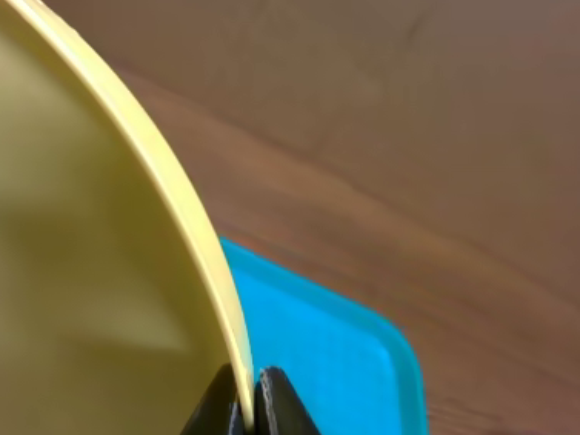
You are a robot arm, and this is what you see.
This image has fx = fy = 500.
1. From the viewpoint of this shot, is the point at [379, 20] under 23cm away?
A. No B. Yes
A.
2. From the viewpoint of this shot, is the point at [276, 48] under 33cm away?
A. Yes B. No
B.
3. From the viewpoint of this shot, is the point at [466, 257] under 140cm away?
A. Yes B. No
A.
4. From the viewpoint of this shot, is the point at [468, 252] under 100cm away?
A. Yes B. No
A.
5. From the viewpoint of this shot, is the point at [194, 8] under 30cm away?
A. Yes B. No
B.
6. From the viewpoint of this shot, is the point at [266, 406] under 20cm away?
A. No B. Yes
B.
